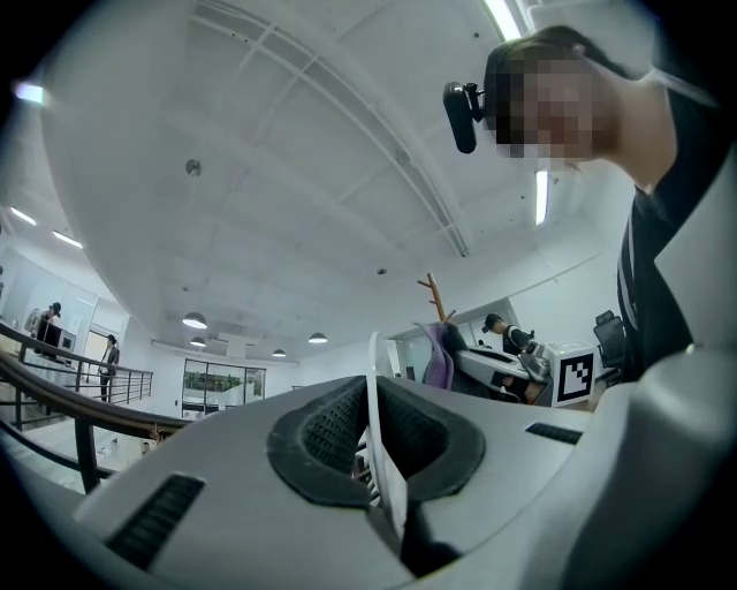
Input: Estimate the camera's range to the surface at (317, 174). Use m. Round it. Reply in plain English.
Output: Roughly 2.1m from the viewpoint.
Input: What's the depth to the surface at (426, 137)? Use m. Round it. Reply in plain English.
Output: The surface at (426, 137) sits about 1.7m away.
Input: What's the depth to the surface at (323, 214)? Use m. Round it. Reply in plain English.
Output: 2.7m.
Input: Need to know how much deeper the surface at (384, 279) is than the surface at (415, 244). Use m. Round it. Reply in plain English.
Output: 1.1m, approximately.
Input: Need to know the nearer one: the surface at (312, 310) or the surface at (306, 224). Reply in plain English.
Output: That's the surface at (306, 224).
